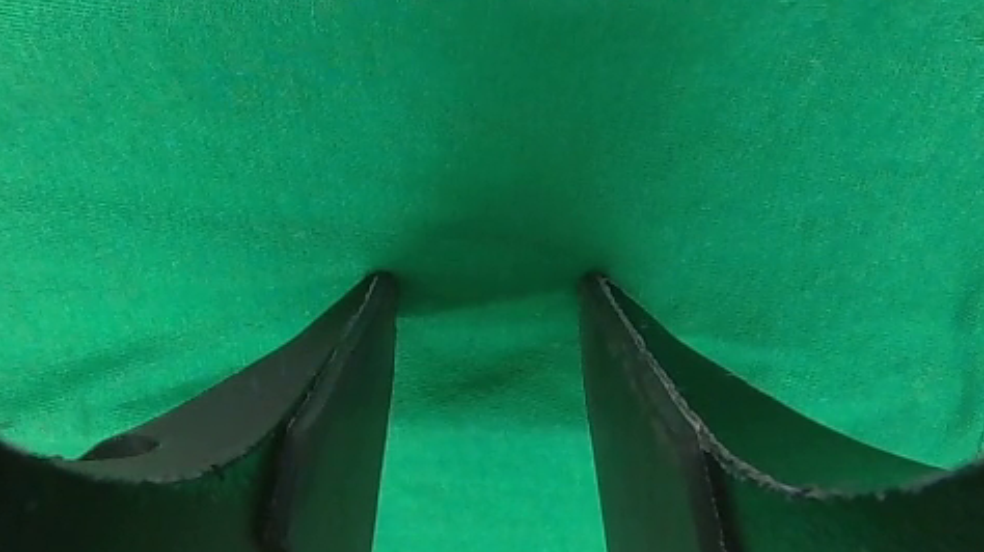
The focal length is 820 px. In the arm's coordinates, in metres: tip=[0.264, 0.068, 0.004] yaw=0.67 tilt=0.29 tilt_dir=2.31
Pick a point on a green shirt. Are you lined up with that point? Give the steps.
Green shirt: pixel (478, 40)
Spot straight below the gripper: (486, 295)
Offset right in the picture ≈ -0.001 m
Offset up in the picture ≈ 0.050 m
Picture right, in the arm's axes = (cos(yaw), sin(yaw)) = (cos(0.67), sin(0.67)) = (0.784, 0.621)
Picture up, in the arm's axes = (-sin(yaw), cos(yaw)) = (-0.621, 0.784)
Move = offset right × picture right + offset up × picture up = -0.001 × (0.784, 0.621) + 0.050 × (-0.621, 0.784) = (-0.032, 0.039) m
Goal = tip + move = (0.264, 0.068) + (-0.032, 0.039) = (0.232, 0.107) m
Distance to move = √((-0.032)² + 0.039²) = 0.050 m
Lined up (within 0.02 m)? 0.050 ≥ 0.02, so no
